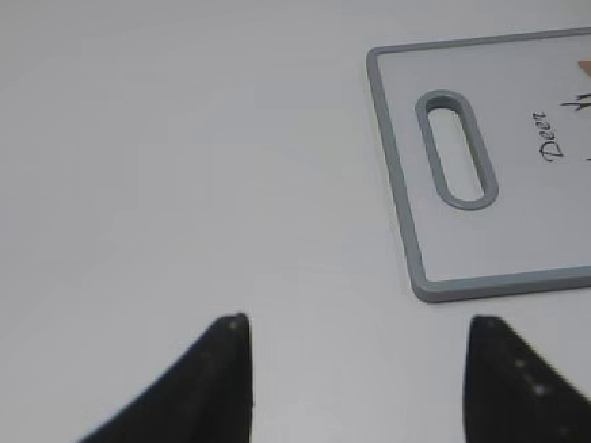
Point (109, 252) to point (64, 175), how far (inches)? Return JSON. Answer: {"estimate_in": 3.1}
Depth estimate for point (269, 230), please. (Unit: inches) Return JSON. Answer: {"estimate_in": 16.6}
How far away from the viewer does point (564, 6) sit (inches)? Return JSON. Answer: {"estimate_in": 21.2}
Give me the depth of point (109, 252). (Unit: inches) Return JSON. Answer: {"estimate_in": 16.6}
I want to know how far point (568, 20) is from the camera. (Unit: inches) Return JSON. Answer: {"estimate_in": 20.7}
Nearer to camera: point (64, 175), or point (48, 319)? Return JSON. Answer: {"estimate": "point (48, 319)"}
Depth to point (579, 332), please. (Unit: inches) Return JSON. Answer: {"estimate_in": 14.3}
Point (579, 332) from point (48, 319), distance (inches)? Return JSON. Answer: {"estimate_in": 11.8}
